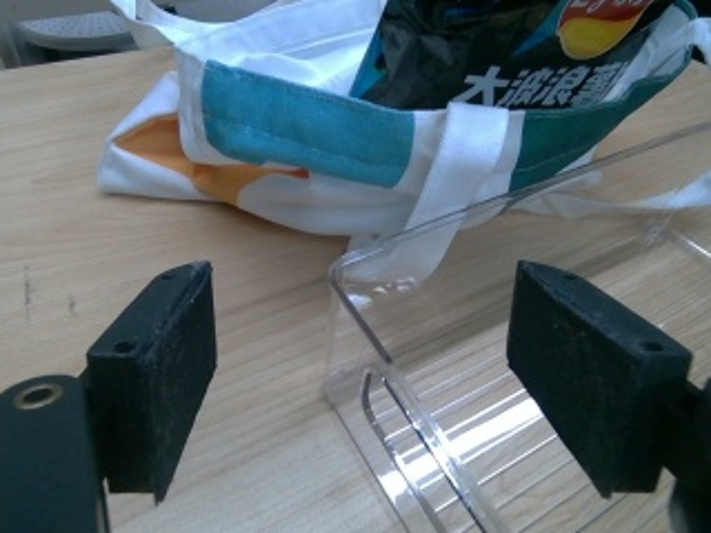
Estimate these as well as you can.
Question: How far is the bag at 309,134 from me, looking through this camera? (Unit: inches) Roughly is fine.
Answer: Maybe 8 in.

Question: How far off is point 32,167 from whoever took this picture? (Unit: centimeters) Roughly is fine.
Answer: Looks like 31 cm.

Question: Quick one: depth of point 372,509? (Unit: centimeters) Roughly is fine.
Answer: Approximately 19 cm.

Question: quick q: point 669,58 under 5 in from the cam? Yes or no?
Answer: No.

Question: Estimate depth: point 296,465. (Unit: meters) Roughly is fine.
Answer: It's 0.20 m away.

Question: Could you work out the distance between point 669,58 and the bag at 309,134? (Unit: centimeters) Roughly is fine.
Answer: roughly 20 cm

